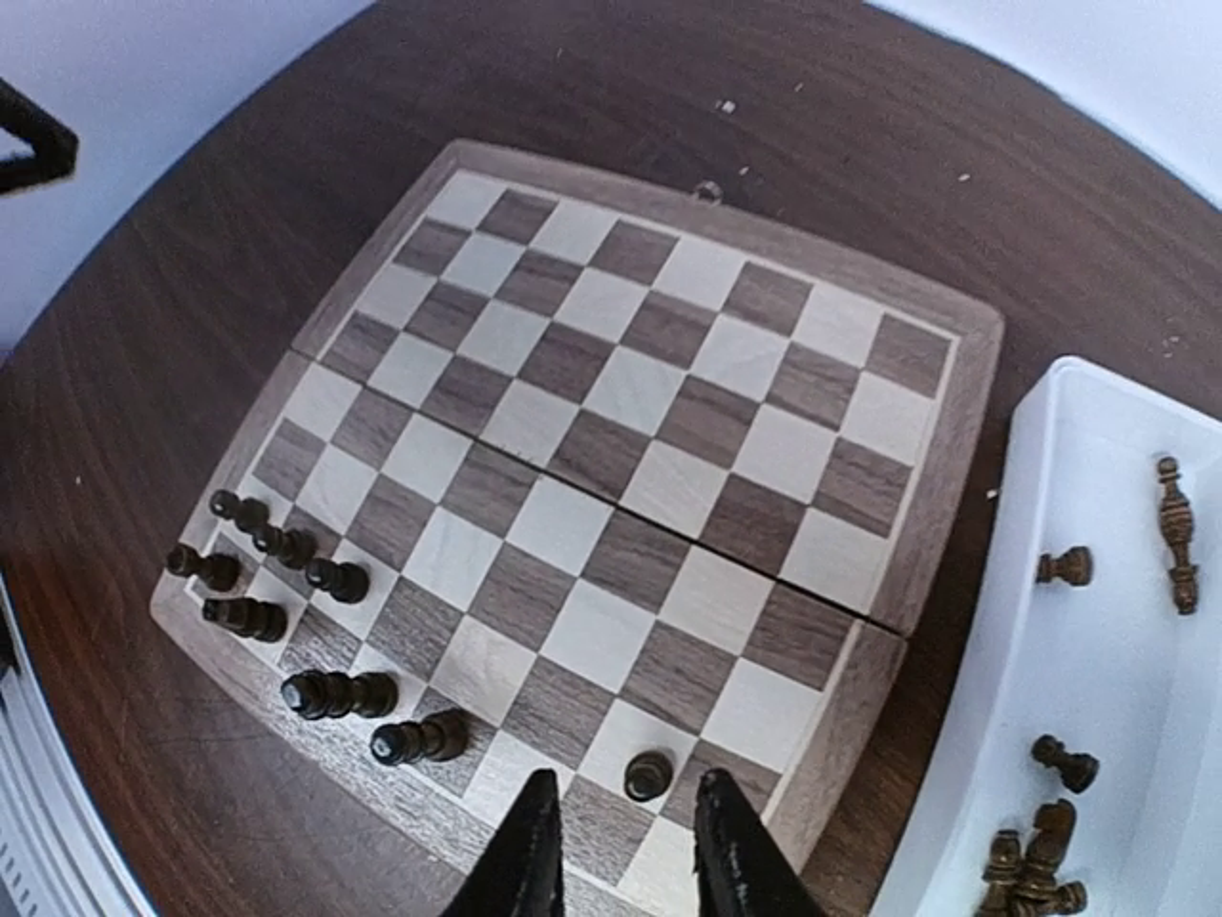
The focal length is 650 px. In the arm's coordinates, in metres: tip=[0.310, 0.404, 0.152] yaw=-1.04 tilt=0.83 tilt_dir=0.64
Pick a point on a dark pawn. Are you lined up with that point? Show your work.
Dark pawn: at (218, 572)
Spot straight below the gripper: (674, 756)
Gap right in the image ≈ -0.184 m
Gap up in the image ≈ 0.063 m
Image right, in the arm's axes = (cos(yaw), sin(yaw)) = (cos(-1.04), sin(-1.04)) = (0.506, -0.862)
Image up, in the arm's axes = (-sin(yaw), cos(yaw)) = (0.862, 0.506)
Move = gap right × image right + gap up × image up = -0.184 × (0.506, -0.862) + 0.063 × (0.862, 0.506) = (-0.039, 0.190) m
Goal = tip + move = (0.310, 0.404) + (-0.039, 0.190) = (0.271, 0.594) m
Distance to move = √((-0.039)² + 0.190²) = 0.194 m
Lined up (within 0.02 m)? 0.194 ≥ 0.02, so no
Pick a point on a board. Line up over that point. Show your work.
Board: at (634, 440)
Spot straight below the gripper: (674, 756)
Gap right in the image ≈ -0.010 m
Gap up in the image ≈ 0.111 m
Image right, in the arm's axes = (cos(yaw), sin(yaw)) = (cos(-1.04), sin(-1.04)) = (0.506, -0.862)
Image up, in the arm's axes = (-sin(yaw), cos(yaw)) = (0.862, 0.506)
Move = gap right × image right + gap up × image up = -0.010 × (0.506, -0.862) + 0.111 × (0.862, 0.506) = (0.091, 0.065) m
Goal = tip + move = (0.310, 0.404) + (0.091, 0.065) = (0.401, 0.469) m
Distance to move = √(0.091² + 0.065²) = 0.112 m
Lined up before moving (within 0.02 m)? 0.112 ≥ 0.02, so no
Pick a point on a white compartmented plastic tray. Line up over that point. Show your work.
White compartmented plastic tray: at (1096, 667)
Spot straight below the gripper: (674, 756)
Gap right in the image ≈ 0.171 m
Gap up in the image ≈ 0.011 m
Image right, in the arm's axes = (cos(yaw), sin(yaw)) = (cos(-1.04), sin(-1.04)) = (0.506, -0.862)
Image up, in the arm's axes = (-sin(yaw), cos(yaw)) = (0.862, 0.506)
Move = gap right × image right + gap up × image up = 0.171 × (0.506, -0.862) + 0.011 × (0.862, 0.506) = (0.096, -0.142) m
Goal = tip + move = (0.310, 0.404) + (0.096, -0.142) = (0.406, 0.262) m
Distance to move = √(0.096² + (-0.142)²) = 0.171 m
Lined up before moving (within 0.02 m)? 0.171 ≥ 0.02, so no
